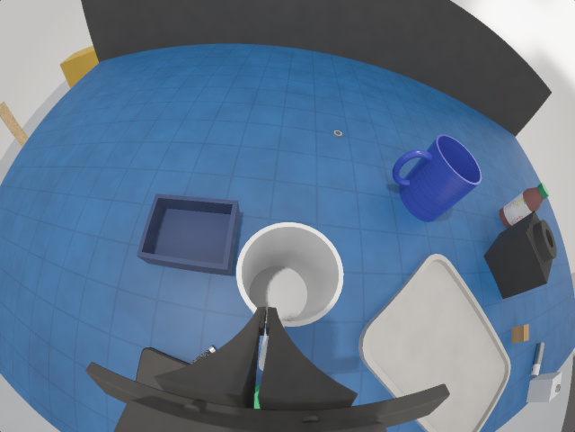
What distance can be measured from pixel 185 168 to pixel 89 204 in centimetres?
16.2

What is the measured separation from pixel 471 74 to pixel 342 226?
759 mm

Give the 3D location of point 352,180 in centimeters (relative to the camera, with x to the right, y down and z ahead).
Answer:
(9.1, -5.0, 30.0)

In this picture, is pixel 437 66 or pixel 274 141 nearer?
pixel 274 141

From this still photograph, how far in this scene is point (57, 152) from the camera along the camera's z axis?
0.878 ft

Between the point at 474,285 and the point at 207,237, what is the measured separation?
0.383m

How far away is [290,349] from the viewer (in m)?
0.076

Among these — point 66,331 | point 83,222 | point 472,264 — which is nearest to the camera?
point 66,331

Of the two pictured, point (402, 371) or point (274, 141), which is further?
point (274, 141)

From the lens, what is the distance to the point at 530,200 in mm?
239

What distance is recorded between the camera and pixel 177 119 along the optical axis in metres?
0.324

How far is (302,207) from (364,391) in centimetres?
22.7

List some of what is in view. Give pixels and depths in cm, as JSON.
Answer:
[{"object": "bolt", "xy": [204, 354], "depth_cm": 17.5}, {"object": "tray", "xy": [190, 233], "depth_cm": 23.4}, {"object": "box", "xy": [517, 259], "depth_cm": 20.5}, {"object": "nut", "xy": [337, 134], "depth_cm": 33.3}, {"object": "mug", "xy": [289, 274], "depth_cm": 22.6}]

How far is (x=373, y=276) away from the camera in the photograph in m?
0.238

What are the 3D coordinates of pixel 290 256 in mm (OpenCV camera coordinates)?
(3, 37, 197)

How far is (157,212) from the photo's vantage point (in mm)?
225

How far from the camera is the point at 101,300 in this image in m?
0.182

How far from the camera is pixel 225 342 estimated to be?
0.620 feet
